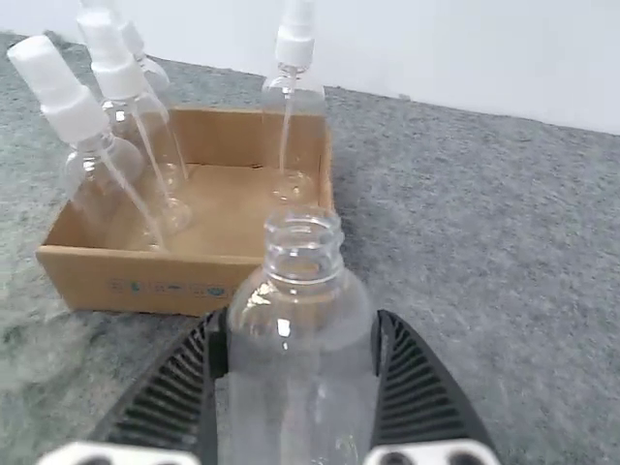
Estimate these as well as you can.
Give the depth of the spot at pixel x=508, y=243 relative to the camera. No need to be exact.
Answer: 317 mm
Which one is farther, camera-wise: the spot at pixel x=557, y=26 or the spot at pixel x=490, y=236?
Answer: the spot at pixel x=557, y=26
Depth to the spot at pixel x=602, y=269, please. No need to be exact.
Answer: 305 mm
Estimate depth: the spot at pixel x=586, y=102. No need to be exact.
Answer: 408 mm
Can you estimate how far the spot at pixel x=557, y=26 is from the spot at pixel x=602, y=269? No need to be exact.
Answer: 213 mm
Pick the nearer of the spot at pixel x=562, y=424 and the spot at pixel x=239, y=126.
Answer: the spot at pixel x=562, y=424
For the log: distance between the spot at pixel x=490, y=236 and the spot at pixel x=586, y=102? No need to be exact.
Answer: 196 mm
